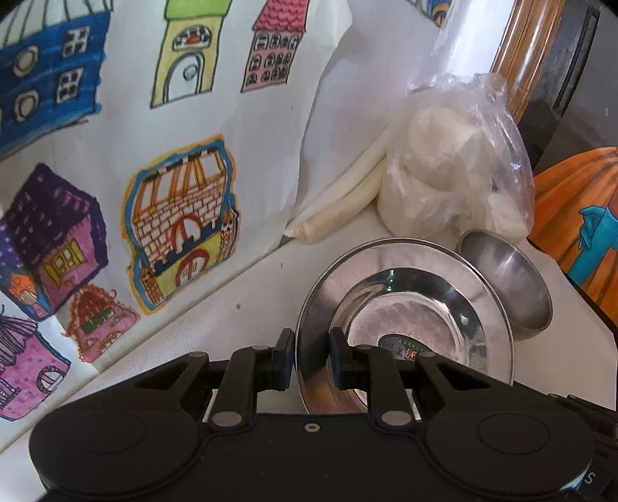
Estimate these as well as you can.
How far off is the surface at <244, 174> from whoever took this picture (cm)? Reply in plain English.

Somewhere near 17.2 centimeters.

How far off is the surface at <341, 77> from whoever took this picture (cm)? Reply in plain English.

Somewhere near 18.2 centimeters.

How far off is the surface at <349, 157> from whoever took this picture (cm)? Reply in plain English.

Somewhere near 26.8 centimeters.

